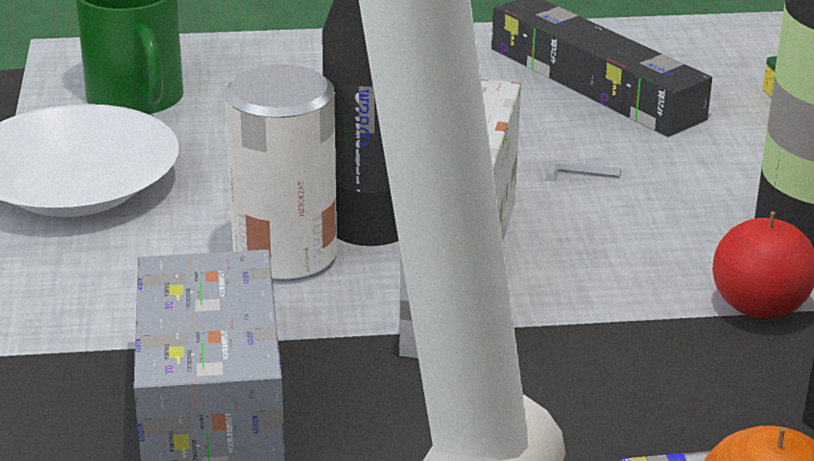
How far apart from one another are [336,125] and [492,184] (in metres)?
0.412

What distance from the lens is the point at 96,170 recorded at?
1130 mm

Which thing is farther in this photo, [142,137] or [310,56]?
[310,56]

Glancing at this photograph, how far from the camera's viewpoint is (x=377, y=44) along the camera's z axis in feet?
1.916

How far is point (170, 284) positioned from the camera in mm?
903

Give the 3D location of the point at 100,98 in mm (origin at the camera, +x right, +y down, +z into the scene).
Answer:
(-227, -98, 1207)

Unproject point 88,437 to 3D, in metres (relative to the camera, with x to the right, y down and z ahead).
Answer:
(-0.173, 0.113, 0.888)

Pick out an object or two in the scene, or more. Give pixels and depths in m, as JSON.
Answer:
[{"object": "hex key", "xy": [580, 169], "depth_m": 1.137}, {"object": "mug", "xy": [131, 53], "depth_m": 1.181}]

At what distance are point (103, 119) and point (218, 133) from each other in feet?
0.273

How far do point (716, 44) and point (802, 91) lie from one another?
33.0 centimetres

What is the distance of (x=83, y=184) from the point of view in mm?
1112

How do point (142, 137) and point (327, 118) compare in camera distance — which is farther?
point (142, 137)

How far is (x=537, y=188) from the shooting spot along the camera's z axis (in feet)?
3.681

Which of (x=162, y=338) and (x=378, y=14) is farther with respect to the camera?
(x=162, y=338)

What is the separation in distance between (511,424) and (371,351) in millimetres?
306

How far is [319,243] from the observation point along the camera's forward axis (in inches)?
39.87

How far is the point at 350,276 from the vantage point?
1.026 m

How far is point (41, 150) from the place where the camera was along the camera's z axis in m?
1.147
